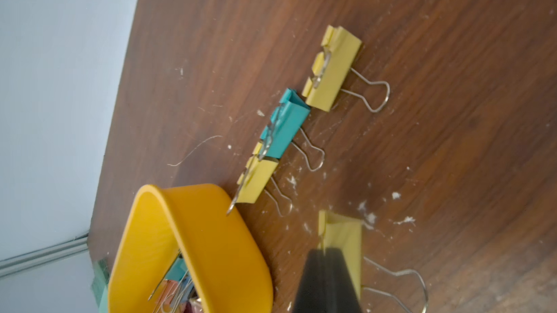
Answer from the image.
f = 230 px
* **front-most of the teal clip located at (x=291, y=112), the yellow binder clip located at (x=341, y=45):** yellow binder clip
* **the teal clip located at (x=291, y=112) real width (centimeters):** 2
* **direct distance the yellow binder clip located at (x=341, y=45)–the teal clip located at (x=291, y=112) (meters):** 0.06
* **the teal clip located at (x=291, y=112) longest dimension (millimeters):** 53
